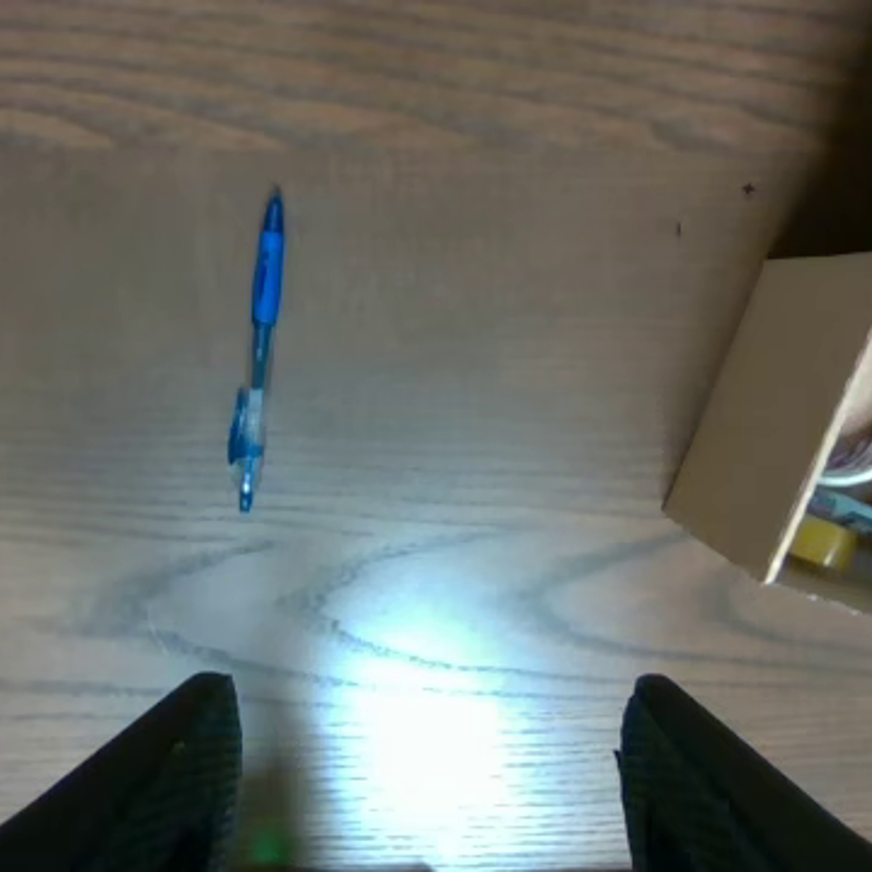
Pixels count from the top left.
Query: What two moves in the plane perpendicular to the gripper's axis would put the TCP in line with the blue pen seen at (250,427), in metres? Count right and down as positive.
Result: -0.080, 0.085
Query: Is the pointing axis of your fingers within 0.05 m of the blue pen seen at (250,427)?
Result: no
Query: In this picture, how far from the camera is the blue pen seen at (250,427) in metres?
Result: 0.366
